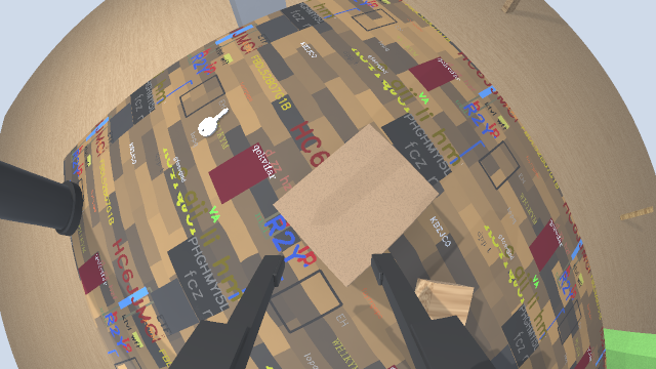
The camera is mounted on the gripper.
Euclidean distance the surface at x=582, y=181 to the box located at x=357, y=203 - 213.5 cm
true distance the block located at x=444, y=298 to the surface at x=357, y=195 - 12.3 cm
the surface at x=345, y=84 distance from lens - 29.1 cm
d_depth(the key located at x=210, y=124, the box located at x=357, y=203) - 8.2 cm
